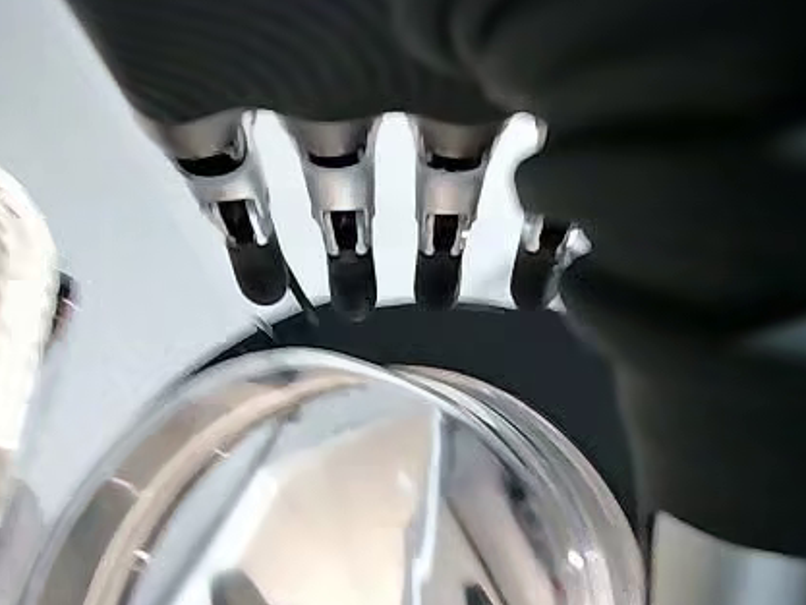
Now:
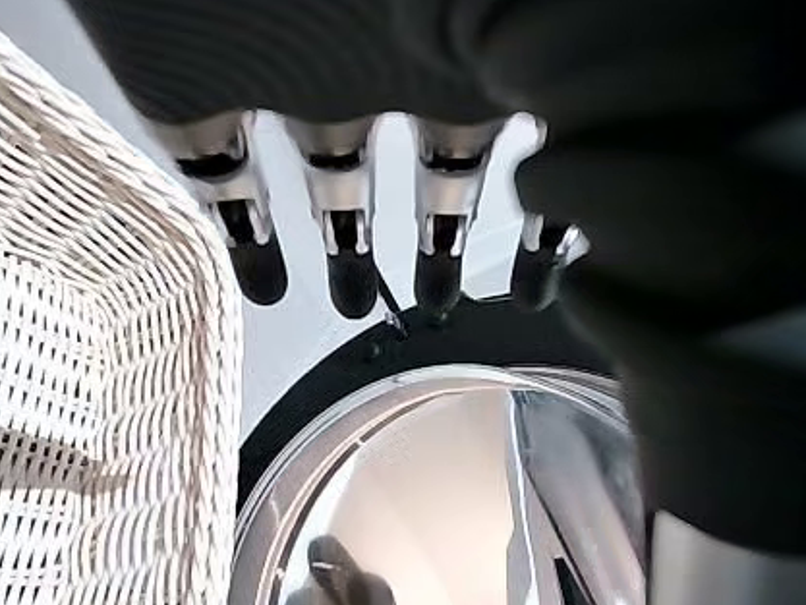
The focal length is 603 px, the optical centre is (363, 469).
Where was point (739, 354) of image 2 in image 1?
on the gripper
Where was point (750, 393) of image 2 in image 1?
on the gripper
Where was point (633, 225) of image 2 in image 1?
on the gripper
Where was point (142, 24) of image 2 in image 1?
on the gripper
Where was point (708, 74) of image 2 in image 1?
on the gripper
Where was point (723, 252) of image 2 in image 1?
on the gripper
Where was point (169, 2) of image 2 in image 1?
on the gripper
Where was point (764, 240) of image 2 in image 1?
on the gripper
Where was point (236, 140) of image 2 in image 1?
on the gripper
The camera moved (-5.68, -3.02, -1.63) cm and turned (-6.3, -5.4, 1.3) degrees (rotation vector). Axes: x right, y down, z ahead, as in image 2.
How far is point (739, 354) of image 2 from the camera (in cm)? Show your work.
In image 1: it moves with the camera, so can't triangulate
Depth ≈ 5.4 cm
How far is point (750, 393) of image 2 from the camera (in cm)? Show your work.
In image 1: it moves with the camera, so can't triangulate
Depth ≈ 5.6 cm
